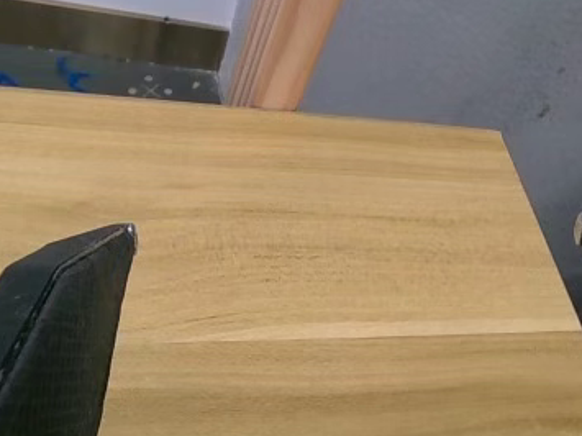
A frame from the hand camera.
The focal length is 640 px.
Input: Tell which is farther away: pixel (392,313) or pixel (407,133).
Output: pixel (407,133)
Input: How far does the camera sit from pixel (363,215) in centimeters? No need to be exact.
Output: roughly 23 cm
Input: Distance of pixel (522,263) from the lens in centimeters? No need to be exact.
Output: roughly 24 cm
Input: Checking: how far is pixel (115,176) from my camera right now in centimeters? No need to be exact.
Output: roughly 22 cm
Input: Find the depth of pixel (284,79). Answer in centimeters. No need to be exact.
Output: roughly 25 cm
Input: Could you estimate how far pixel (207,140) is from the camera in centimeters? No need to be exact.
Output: roughly 24 cm
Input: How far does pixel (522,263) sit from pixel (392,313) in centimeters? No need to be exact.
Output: roughly 6 cm
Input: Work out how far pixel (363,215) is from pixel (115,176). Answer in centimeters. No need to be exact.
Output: roughly 9 cm
